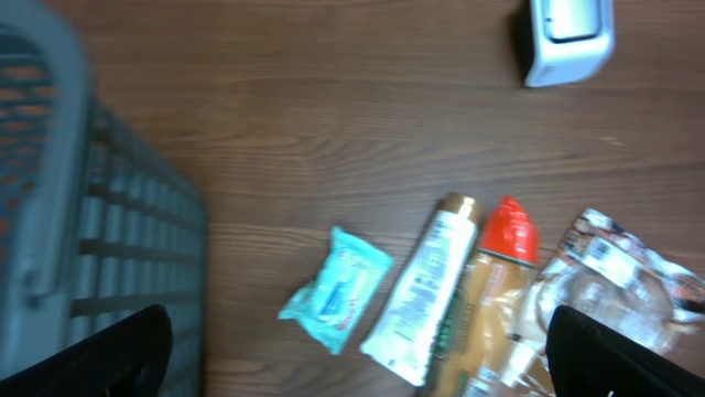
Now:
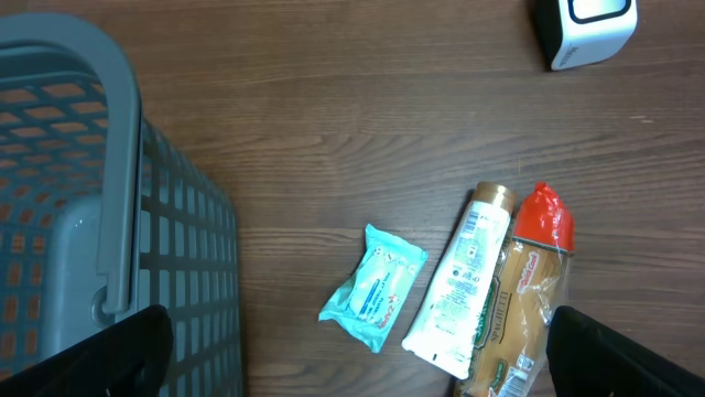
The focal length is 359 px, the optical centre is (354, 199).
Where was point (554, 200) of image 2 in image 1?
[518, 213]
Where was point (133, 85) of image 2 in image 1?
[84, 72]
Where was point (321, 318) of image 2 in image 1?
[281, 316]
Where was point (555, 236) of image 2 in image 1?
[519, 249]
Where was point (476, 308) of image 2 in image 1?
[435, 316]
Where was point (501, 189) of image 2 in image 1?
[468, 200]
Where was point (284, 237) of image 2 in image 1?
[253, 234]
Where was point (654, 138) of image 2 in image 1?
[622, 160]
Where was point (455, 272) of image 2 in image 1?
[417, 280]
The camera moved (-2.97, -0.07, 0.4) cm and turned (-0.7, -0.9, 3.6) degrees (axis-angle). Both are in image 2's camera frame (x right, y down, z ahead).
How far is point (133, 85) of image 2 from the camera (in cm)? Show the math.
Same point in image 1: (84, 72)
Lens distortion: small
With the camera's turn undone = (84, 72) rotated by (0.7, 0.9, -3.6) degrees = (84, 86)
Disparity in x = 84 - 133 = -49 px
Pixels from centre = 84 - 354 = -270 px
Depth = (focal length · move right - pixels from centre · move ahead) / disparity = (359 · (-2.97) - (-270) · 0.4) / (-49) = (-1066.23 - (-108)) / (-49) = -958.23 / (-49) = 19.6 cm
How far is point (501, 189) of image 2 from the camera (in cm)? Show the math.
Same point in image 1: (468, 200)
Lens distortion: small
With the camera's turn undone = (468, 200) rotated by (0.7, 0.9, -3.6) degrees = (474, 188)
Disparity in x = 474 - 501 = -27 px
Pixels from centre = 474 - 354 = 120 px
Depth = (focal length · move right - pixels from centre · move ahead) / disparity = (359 · (-2.97) - 120 · 0.4) / (-27) = (-1066.23 - 48) / (-27) = -1114.23 / (-27) = 41.3 cm
